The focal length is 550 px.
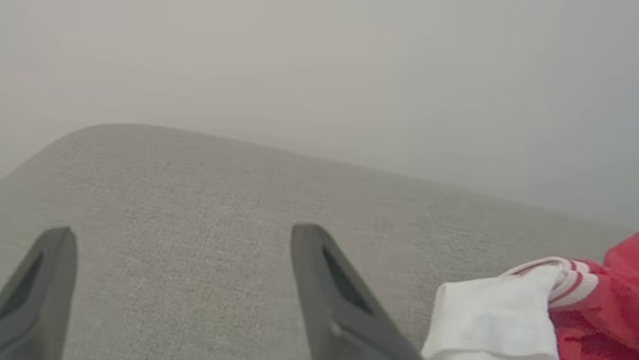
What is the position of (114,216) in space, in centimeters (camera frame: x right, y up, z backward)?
(-15.4, -2.9, -39.6)

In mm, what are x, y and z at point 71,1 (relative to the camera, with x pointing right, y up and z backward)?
(-330, 242, -677)

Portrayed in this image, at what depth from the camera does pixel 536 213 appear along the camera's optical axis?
1.686ft

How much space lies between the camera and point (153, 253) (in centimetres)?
36.7

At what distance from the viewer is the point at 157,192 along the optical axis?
436 mm

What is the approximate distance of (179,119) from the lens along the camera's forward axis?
75.9cm

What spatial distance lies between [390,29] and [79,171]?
41.0 cm

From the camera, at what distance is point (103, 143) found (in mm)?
510

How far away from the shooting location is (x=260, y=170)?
49.5 centimetres

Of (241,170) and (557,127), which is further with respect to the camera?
(557,127)

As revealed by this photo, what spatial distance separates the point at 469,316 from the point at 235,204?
0.235 m

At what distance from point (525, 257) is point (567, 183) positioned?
37.0 centimetres

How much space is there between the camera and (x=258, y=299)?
34.9 centimetres

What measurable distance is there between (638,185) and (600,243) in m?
0.328

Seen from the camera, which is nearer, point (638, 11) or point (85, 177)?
point (85, 177)

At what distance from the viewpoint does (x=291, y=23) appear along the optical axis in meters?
0.682

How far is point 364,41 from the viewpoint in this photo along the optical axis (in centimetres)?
69.0

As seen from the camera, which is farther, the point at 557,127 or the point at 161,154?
the point at 557,127

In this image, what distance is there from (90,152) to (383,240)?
0.275 m

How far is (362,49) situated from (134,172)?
35.4 centimetres

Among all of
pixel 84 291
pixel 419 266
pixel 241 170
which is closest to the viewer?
pixel 84 291

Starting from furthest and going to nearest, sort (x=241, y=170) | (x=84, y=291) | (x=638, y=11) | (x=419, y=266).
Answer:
(x=638, y=11) > (x=241, y=170) > (x=419, y=266) > (x=84, y=291)

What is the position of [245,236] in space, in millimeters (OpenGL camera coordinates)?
(-55, -42, -403)
